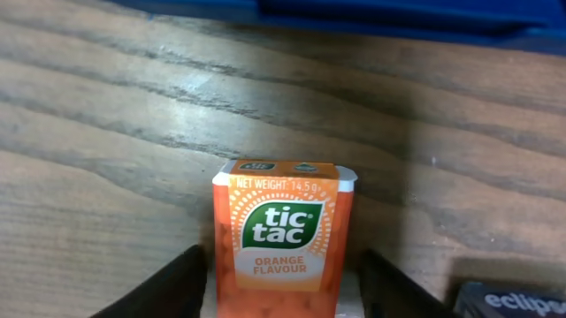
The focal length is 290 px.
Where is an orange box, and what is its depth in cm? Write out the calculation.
Location: (281, 199)
Edge pixels: (216, 238), (345, 238)
Size in the image = 345 - 216 = 129 px
Physical size ≈ 3.5 cm
Distance = focal length · physical size / size in the image = 290 · 3.5 / 129 = 7.9 cm
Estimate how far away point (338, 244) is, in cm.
7.8
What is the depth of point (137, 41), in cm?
8.4
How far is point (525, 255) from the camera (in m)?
0.098
